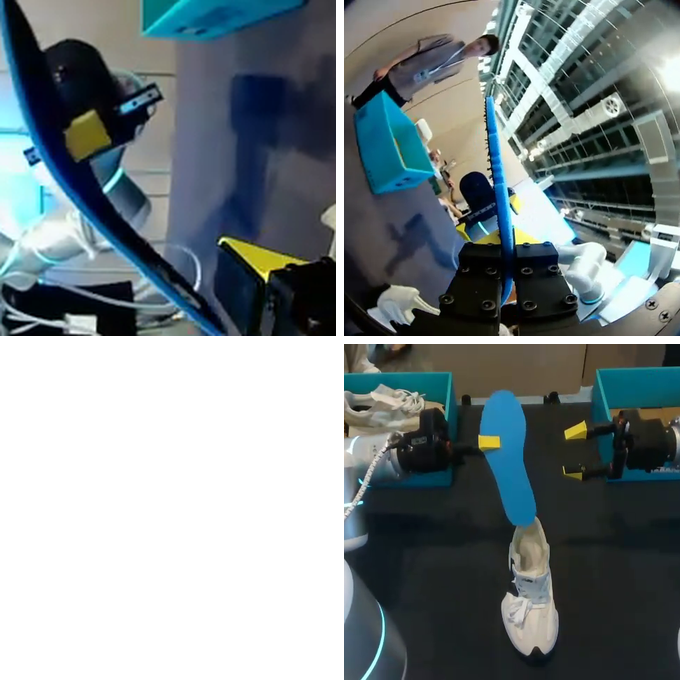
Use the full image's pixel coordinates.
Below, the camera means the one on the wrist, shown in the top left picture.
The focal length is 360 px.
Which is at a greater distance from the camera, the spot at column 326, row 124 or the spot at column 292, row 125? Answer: It's the spot at column 292, row 125.
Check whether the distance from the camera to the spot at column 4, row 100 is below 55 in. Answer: No.
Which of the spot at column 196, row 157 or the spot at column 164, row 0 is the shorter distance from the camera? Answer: Going with the spot at column 164, row 0.
